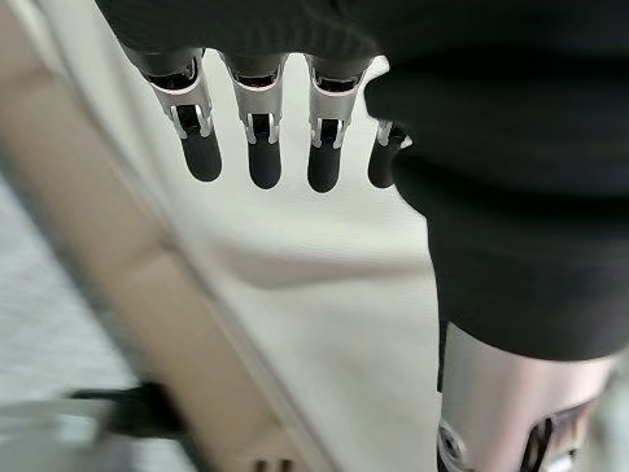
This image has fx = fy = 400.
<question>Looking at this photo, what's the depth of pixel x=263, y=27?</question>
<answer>8.0 cm</answer>
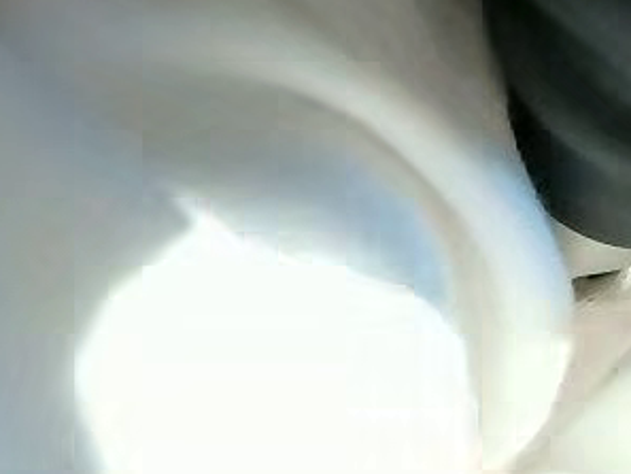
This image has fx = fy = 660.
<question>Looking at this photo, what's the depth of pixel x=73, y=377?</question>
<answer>6.3 cm</answer>
